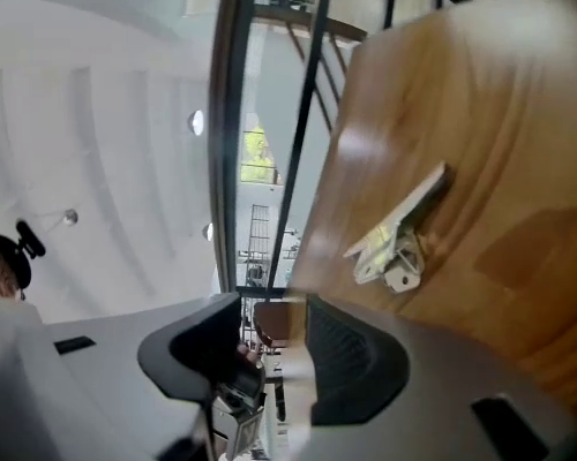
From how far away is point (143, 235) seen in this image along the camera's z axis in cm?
332.3

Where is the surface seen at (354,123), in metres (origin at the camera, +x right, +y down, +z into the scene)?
(0.117, -0.180, 0.259)

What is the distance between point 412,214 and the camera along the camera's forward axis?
0.145 meters

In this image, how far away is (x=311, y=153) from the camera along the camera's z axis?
1852 millimetres

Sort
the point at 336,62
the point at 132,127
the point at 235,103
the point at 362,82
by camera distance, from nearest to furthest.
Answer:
the point at 362,82 → the point at 235,103 → the point at 336,62 → the point at 132,127

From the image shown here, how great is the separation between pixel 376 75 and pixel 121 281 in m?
4.565

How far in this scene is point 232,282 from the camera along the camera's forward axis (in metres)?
0.834

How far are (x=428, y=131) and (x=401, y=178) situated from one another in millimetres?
56

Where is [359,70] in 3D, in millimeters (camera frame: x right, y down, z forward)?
(131, -275, 224)

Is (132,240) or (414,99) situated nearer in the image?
(414,99)

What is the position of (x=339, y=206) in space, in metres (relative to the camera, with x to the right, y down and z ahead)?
(0.096, -0.043, 0.316)

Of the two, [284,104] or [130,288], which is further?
[130,288]

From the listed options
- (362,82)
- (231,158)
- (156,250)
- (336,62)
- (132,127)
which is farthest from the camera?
(156,250)

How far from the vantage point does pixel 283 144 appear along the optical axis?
177.3 cm

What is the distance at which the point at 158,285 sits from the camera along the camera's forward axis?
4024mm

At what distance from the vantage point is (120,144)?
2121 mm

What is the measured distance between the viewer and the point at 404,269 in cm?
15.2

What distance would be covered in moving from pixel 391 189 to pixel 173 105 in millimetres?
5232

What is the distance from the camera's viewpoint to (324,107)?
5.039ft

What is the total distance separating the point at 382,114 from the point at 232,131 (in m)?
0.360

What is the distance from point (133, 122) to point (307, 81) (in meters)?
3.935

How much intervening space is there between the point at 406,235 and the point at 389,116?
0.149 meters

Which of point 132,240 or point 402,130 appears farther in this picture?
point 132,240
